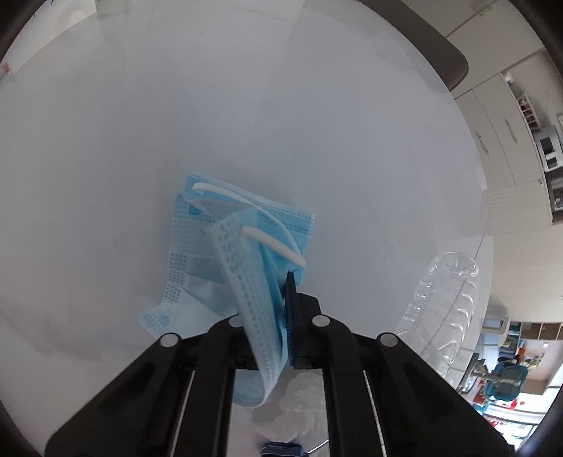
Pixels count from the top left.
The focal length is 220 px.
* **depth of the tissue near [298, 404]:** 130 millimeters.
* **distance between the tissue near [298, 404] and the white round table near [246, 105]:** 241 millimeters.
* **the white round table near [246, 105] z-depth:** 149 millimeters.
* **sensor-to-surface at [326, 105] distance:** 171 millimeters.
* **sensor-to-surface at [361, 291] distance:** 156 millimeters.
